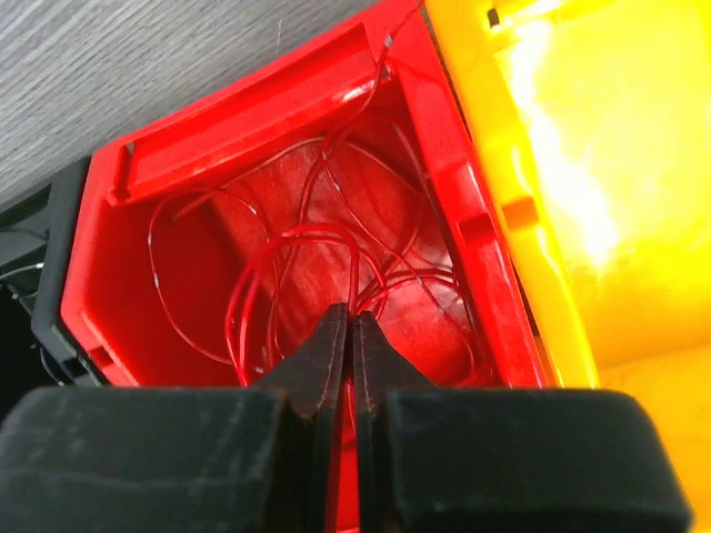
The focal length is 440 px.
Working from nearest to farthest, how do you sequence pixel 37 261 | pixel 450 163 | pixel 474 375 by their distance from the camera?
pixel 450 163 → pixel 37 261 → pixel 474 375

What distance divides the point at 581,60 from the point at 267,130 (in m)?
0.108

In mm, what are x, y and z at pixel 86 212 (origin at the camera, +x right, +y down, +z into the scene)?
(-85, -17, 136)

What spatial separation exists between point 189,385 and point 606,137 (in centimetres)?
17.0

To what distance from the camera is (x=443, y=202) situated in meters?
0.093

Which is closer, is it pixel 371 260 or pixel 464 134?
pixel 464 134

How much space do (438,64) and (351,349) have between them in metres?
0.071

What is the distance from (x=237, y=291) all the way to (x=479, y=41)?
12.3 centimetres

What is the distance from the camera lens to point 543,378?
0.108 m

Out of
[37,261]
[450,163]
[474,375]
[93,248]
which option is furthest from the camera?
[474,375]

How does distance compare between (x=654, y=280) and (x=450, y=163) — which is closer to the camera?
(x=450, y=163)

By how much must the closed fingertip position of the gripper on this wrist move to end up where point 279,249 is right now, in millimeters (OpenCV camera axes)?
(-30, -25, 32)

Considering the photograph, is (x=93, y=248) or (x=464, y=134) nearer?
(x=464, y=134)

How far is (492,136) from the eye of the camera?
89 millimetres

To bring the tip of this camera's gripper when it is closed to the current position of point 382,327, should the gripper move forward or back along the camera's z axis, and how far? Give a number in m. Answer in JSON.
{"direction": "forward", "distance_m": 0.047}

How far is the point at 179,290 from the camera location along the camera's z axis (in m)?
0.155

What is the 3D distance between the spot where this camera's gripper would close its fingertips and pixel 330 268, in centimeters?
4.3

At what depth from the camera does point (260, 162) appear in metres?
0.168

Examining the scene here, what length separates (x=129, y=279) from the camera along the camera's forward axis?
13.7 centimetres

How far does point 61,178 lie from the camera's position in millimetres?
151

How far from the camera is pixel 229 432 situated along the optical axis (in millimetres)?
32

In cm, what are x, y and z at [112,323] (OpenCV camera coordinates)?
(-7.2, 1.7, 12.7)

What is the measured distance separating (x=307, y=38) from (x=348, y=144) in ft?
0.131

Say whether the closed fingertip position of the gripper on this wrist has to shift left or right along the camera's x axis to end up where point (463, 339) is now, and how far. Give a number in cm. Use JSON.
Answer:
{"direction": "right", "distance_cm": 5.0}

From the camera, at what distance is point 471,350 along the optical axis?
0.195m

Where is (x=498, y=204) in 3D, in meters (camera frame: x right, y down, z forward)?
(0.030, -0.013, 0.093)
